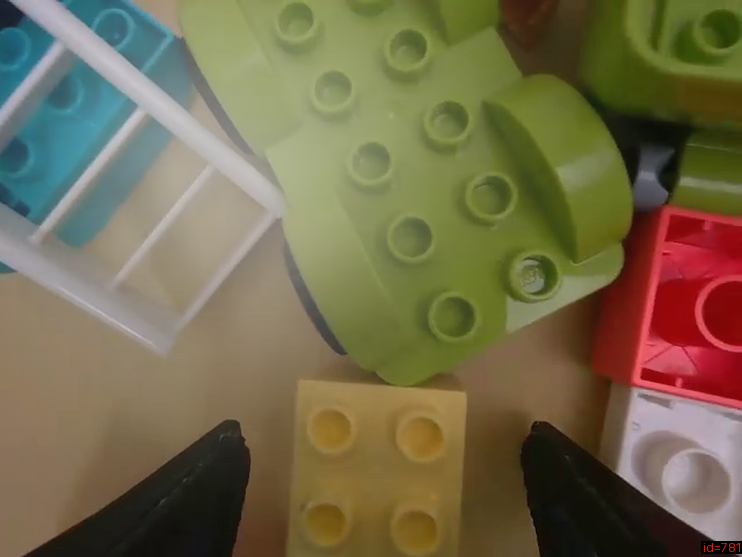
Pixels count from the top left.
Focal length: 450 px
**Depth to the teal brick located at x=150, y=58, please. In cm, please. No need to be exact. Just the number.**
10

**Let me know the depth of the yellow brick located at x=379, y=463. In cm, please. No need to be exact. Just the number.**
9

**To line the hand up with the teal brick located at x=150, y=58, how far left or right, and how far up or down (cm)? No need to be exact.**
left 5 / up 7

